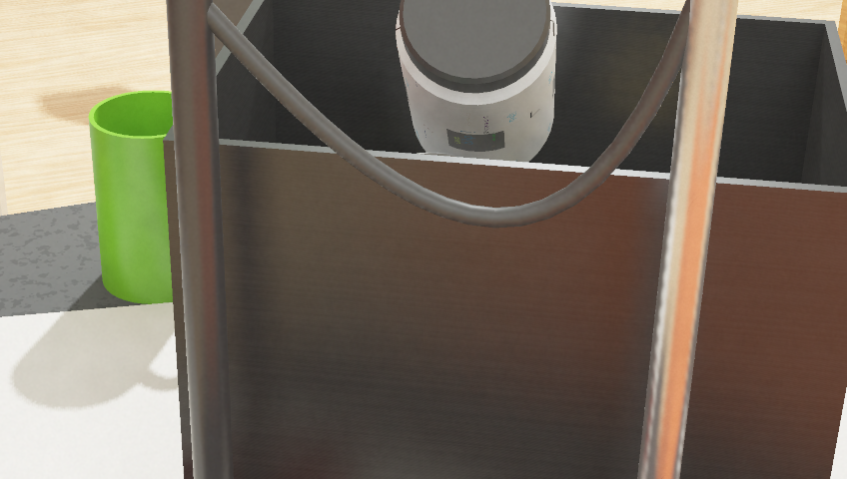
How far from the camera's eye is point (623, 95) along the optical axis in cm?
85.6

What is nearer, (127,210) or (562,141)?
(562,141)

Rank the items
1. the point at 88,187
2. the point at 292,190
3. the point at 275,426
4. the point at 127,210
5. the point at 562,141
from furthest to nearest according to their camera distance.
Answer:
the point at 88,187, the point at 127,210, the point at 562,141, the point at 275,426, the point at 292,190

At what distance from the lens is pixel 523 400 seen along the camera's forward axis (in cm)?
72.3

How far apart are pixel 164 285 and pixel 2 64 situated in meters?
2.596

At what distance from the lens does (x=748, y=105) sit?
0.849 meters

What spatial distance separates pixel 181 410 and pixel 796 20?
369 millimetres

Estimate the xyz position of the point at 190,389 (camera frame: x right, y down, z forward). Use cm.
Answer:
(-10.1, 6.5, 69.2)

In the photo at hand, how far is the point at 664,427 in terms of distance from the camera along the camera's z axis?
65.5 cm

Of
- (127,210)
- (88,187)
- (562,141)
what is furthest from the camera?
(88,187)

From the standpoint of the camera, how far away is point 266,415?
74.6cm

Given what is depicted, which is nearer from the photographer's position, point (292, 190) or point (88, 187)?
point (292, 190)

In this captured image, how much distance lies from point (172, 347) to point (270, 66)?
0.364m

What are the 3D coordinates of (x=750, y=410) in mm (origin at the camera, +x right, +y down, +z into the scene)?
(145, 76, 710)

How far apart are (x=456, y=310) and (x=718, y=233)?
0.391ft

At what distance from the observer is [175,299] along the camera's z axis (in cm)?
72.2

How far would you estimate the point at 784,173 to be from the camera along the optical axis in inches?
34.05

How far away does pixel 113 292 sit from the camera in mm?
997

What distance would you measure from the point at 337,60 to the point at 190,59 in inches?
10.20

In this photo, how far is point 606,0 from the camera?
152.25 inches

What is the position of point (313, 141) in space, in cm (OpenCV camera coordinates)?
(-6.1, -5.5, 89.3)

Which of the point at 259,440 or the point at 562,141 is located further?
the point at 562,141

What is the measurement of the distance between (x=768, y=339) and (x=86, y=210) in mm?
558
